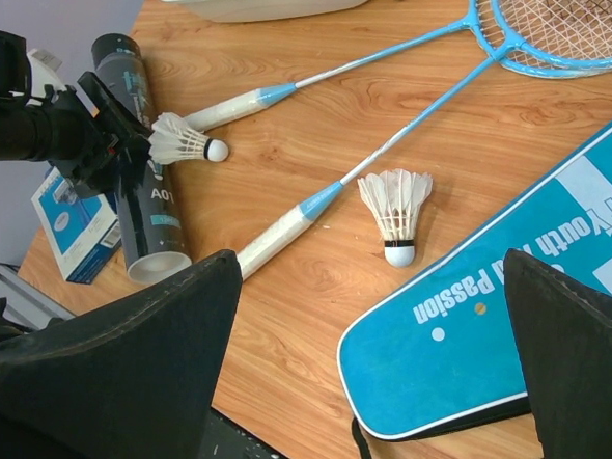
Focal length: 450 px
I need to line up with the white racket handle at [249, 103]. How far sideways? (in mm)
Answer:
Left by 142 millimeters
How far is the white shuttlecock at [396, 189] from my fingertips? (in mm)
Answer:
235 millimeters
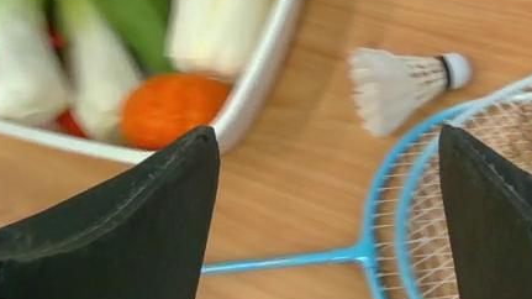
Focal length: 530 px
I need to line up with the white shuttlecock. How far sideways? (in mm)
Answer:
Right by 55 millimeters
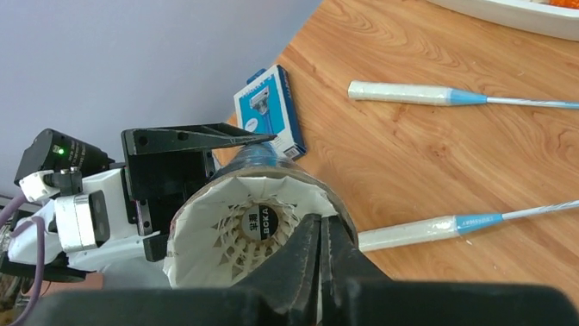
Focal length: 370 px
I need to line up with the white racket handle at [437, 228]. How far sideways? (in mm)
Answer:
Right by 139 millimeters
